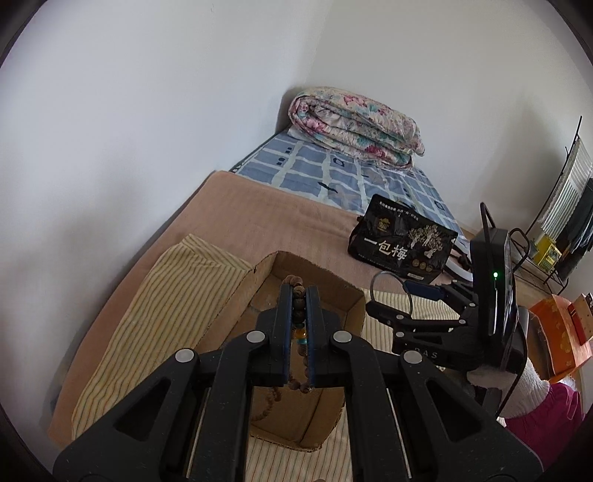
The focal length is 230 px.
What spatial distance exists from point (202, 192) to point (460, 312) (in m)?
0.55

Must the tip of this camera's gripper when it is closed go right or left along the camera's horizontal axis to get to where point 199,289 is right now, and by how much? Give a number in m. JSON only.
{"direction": "left", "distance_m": 0.154}

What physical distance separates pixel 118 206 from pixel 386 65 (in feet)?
5.39

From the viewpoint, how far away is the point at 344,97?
0.96 metres

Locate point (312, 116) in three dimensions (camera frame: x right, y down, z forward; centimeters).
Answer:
(7.3, -59.0, 103.9)

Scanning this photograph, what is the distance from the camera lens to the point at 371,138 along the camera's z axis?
1.07 m

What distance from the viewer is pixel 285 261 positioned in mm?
374

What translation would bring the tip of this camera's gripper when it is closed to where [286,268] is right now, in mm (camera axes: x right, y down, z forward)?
(-19, 23, 251)

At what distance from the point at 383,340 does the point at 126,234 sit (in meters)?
0.48

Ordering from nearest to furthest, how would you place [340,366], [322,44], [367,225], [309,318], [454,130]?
[340,366]
[309,318]
[367,225]
[322,44]
[454,130]

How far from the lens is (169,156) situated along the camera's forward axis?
36.7 centimetres

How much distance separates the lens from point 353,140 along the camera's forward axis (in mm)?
1078

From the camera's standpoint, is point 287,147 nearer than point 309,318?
No

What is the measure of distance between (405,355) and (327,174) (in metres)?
0.82

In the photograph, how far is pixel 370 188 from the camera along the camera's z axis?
87.9cm

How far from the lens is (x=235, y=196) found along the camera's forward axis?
0.54 meters

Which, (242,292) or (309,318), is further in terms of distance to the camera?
(242,292)

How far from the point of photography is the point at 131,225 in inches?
12.49

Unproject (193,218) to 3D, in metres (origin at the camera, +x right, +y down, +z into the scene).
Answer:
(-0.220, -0.032, 0.448)

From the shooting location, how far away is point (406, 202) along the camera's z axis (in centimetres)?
89.3

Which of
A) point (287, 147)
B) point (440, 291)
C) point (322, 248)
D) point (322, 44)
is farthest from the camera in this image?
point (322, 44)

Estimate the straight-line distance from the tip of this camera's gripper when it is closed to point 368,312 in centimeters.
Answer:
12.8

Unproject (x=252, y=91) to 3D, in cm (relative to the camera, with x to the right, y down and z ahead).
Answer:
(-14.2, -44.6, 60.9)

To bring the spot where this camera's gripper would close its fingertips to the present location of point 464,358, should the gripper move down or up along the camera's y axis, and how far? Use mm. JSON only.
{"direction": "down", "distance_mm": 59}

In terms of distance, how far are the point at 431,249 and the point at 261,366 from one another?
19.89 inches

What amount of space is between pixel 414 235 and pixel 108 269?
23.58 inches

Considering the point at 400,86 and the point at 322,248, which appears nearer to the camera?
the point at 322,248
